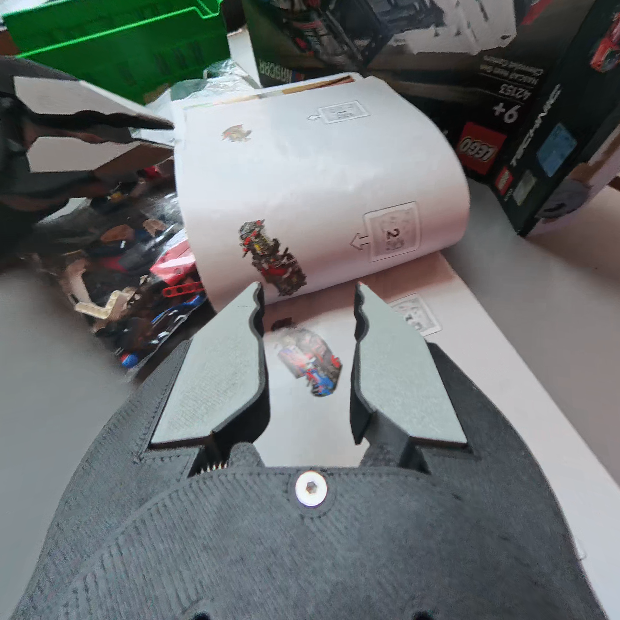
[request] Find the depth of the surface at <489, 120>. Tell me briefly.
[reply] 0.233 m from the camera.
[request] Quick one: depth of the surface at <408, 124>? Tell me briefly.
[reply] 0.203 m from the camera.
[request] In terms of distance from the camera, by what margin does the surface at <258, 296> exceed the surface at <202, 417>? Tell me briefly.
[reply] Around 0.054 m deeper.
